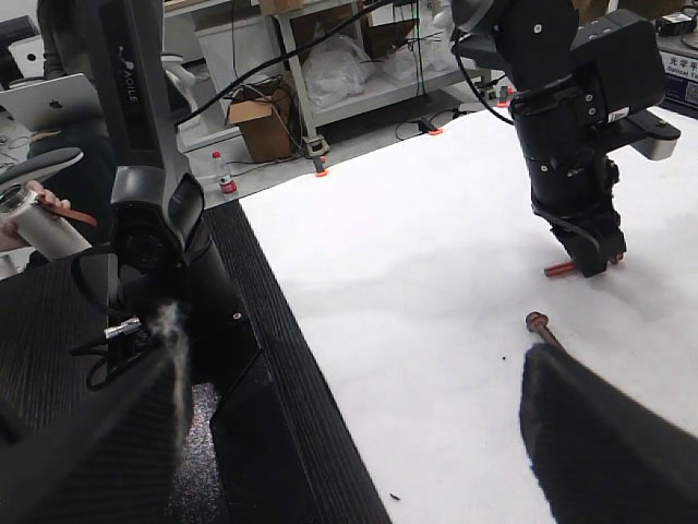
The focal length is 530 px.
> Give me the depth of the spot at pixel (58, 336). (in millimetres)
599 millimetres
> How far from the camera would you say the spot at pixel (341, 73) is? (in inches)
113.9 inches
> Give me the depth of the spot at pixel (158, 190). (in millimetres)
437 millimetres
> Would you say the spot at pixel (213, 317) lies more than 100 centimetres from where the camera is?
No
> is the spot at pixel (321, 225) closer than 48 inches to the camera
Yes
